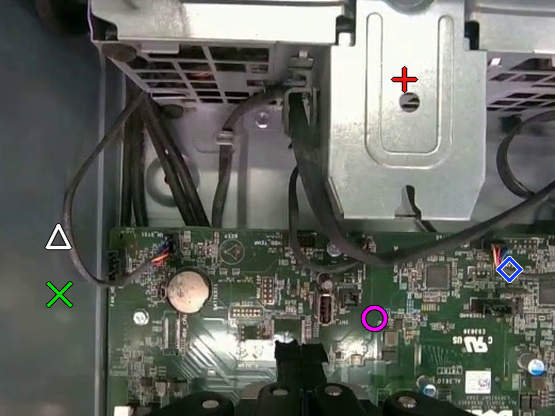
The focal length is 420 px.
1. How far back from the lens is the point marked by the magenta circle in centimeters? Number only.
21.3
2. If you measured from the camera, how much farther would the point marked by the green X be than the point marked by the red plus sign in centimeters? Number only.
3.7
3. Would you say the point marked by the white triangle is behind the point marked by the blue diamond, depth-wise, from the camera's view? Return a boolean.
false
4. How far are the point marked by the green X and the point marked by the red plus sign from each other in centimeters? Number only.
14.9
